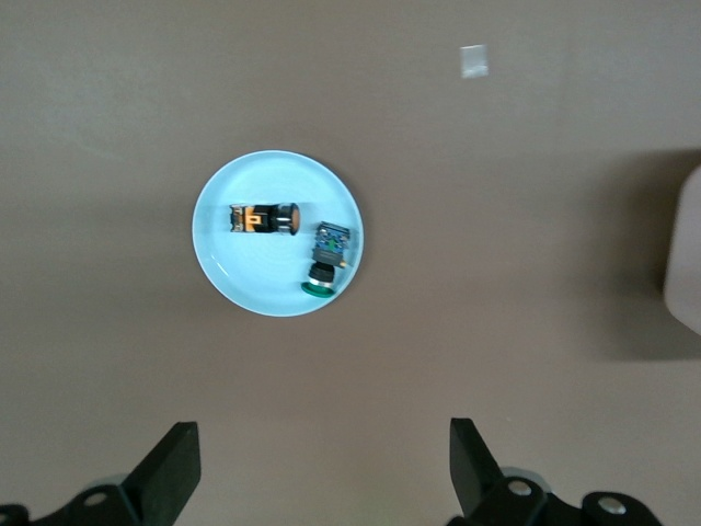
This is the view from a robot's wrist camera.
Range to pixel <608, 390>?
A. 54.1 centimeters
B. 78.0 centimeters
A
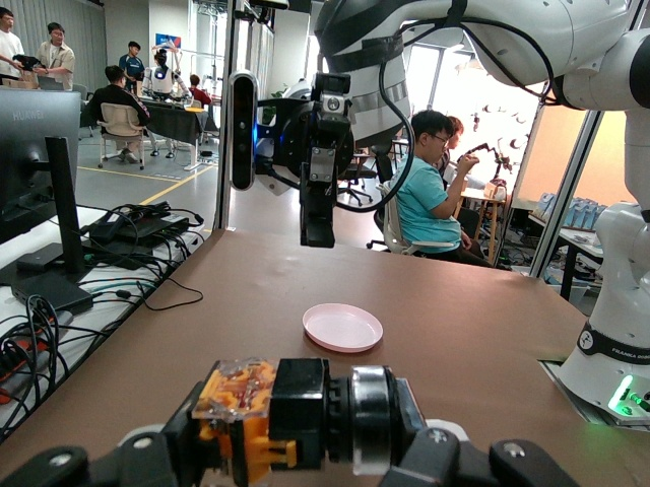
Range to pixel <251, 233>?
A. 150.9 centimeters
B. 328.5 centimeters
A
